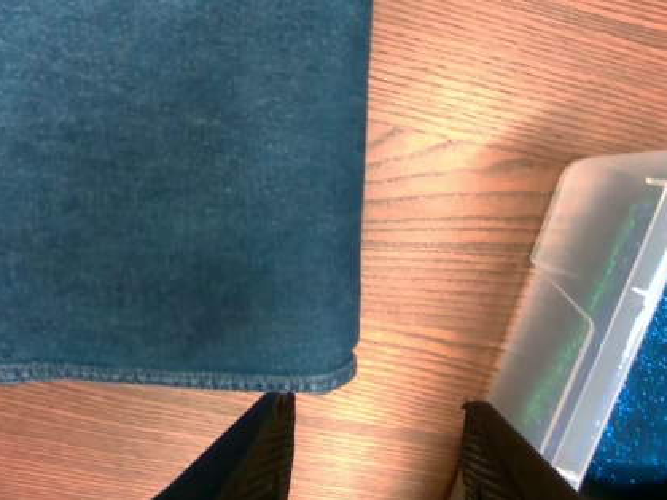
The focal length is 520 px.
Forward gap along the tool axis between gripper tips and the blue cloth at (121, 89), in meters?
0.172 m.
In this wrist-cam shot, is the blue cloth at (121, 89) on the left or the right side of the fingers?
Left.
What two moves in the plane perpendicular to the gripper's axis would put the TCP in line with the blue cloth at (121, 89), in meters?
Left: 0.117 m, up: 0.029 m.
